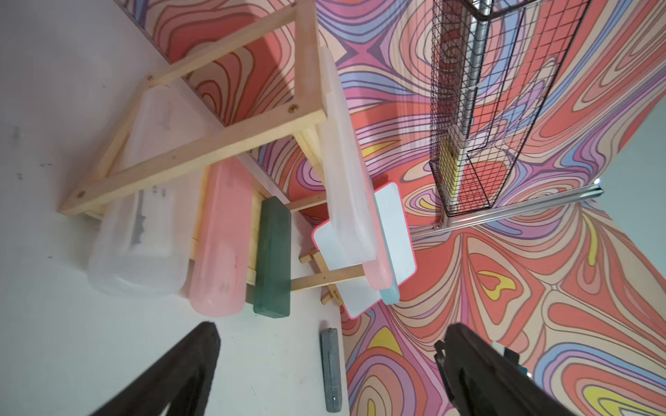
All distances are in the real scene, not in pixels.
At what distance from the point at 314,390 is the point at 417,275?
50.3 cm

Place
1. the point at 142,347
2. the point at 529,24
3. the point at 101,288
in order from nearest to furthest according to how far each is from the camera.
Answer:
the point at 101,288
the point at 142,347
the point at 529,24

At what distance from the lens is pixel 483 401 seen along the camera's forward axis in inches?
3.02

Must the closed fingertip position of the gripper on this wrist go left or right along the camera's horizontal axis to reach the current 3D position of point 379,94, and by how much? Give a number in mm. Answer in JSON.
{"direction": "right", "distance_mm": 91}

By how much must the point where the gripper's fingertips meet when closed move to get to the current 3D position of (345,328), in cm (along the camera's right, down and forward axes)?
(4.1, 37.4, 75.4)

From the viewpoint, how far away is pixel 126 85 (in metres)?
0.27

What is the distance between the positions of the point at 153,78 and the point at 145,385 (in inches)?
12.74

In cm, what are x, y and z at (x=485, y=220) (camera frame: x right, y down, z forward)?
(55.9, 5.5, 86.1)

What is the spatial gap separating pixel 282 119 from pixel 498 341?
863 millimetres

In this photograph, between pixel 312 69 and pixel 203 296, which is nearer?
pixel 312 69

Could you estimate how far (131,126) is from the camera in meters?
0.24

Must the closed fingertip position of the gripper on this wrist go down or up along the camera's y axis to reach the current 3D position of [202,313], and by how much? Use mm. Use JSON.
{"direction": "down", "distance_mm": 63}

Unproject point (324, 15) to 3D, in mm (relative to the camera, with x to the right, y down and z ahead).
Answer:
(-16, -269, 353)

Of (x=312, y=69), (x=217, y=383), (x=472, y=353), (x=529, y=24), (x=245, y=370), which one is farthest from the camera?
(x=529, y=24)

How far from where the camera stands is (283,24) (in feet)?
0.78

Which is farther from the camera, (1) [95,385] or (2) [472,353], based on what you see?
(1) [95,385]

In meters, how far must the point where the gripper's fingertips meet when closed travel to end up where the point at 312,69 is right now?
0.15

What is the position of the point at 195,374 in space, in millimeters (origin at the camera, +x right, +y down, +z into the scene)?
(-49, 56, 82)

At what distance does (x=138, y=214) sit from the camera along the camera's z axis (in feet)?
0.67

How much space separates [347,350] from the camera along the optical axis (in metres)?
0.82

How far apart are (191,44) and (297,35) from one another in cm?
26.3

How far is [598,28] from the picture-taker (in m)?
0.42

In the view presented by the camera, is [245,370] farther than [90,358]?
Yes

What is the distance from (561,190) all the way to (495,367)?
103.9cm

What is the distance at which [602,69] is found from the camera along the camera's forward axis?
18.92 inches

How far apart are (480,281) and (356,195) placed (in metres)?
0.82

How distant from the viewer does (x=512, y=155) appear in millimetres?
653
